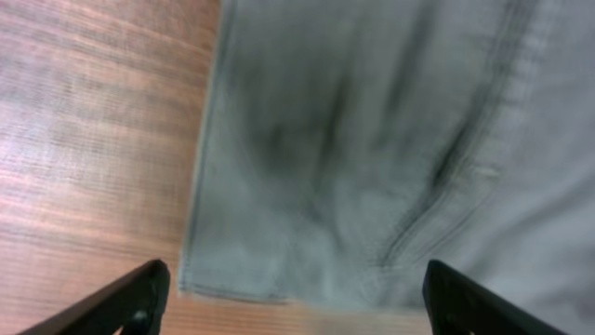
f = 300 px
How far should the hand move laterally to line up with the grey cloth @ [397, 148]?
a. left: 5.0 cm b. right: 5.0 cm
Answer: b
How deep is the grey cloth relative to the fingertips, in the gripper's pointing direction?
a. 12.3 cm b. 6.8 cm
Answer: b
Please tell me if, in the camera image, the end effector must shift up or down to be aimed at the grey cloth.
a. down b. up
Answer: b
